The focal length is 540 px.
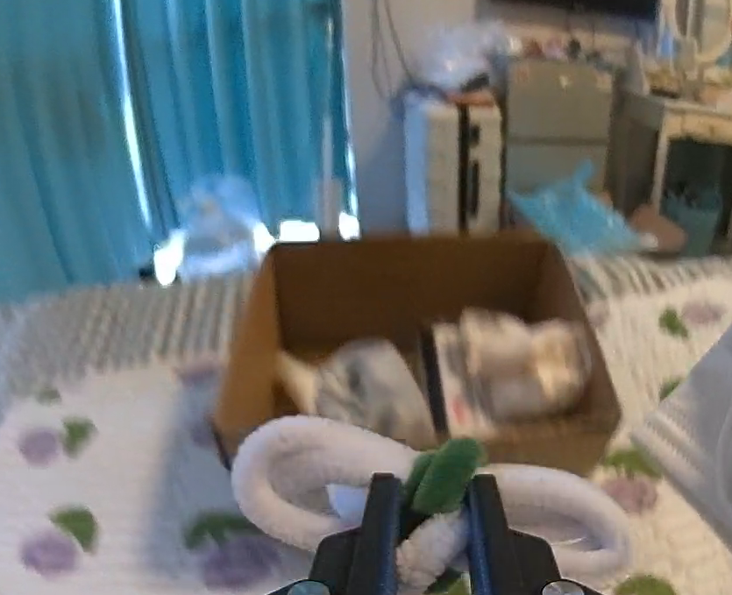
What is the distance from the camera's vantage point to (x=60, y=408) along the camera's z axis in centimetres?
40.9

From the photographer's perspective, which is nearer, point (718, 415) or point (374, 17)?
point (718, 415)

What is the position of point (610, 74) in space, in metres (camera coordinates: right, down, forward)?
(0.831, -0.811, 1.659)

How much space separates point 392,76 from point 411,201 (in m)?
0.507

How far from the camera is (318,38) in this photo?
199.8 centimetres

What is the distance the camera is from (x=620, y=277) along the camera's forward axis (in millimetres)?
543

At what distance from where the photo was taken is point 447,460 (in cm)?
11.1

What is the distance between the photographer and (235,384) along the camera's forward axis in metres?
0.282

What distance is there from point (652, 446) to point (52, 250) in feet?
5.505

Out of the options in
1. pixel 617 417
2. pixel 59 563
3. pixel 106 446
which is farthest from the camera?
pixel 106 446

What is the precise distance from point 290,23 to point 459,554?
2193mm

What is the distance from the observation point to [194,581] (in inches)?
11.38

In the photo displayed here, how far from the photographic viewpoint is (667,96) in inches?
67.79

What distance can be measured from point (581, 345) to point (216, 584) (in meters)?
0.268

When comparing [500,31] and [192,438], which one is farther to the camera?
[500,31]

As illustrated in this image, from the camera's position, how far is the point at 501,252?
0.398 m

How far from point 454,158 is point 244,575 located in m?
1.625

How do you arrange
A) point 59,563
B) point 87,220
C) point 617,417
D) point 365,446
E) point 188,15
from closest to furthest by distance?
point 365,446 < point 617,417 < point 59,563 < point 87,220 < point 188,15

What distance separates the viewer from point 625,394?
40.6 cm

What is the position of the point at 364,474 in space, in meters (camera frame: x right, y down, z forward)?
(-0.001, 0.039, 0.116)

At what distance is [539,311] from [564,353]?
114 mm

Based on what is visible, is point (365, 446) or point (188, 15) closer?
point (365, 446)

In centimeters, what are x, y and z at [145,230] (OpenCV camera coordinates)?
(-93.7, -29.7, 216.3)
